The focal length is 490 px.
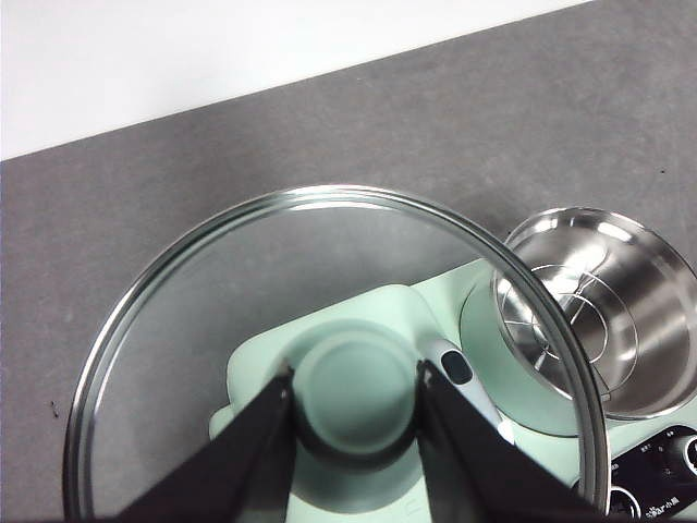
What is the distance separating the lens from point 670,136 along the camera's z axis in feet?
2.029

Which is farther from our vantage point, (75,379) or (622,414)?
(75,379)

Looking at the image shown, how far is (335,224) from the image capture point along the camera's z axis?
519 millimetres

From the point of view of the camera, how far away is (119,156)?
53.5 cm

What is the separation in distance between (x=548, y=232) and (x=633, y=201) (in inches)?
10.04

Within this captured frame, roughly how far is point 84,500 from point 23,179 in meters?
0.486

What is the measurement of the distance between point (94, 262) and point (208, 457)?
45.9 cm

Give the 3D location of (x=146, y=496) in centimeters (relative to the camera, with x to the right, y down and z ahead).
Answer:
(-3.0, 3.4, 7.2)

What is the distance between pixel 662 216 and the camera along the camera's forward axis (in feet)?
1.842

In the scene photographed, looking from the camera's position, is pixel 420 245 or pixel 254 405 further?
pixel 420 245

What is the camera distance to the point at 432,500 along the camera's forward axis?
105mm

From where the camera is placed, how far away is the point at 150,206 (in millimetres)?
510

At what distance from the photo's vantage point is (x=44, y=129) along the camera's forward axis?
507 mm

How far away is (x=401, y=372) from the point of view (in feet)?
0.383

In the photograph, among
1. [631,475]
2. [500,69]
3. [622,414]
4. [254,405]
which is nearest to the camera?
[254,405]

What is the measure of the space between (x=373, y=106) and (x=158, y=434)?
16.61 inches

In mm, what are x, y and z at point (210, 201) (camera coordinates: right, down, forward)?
(-153, -64, 520)
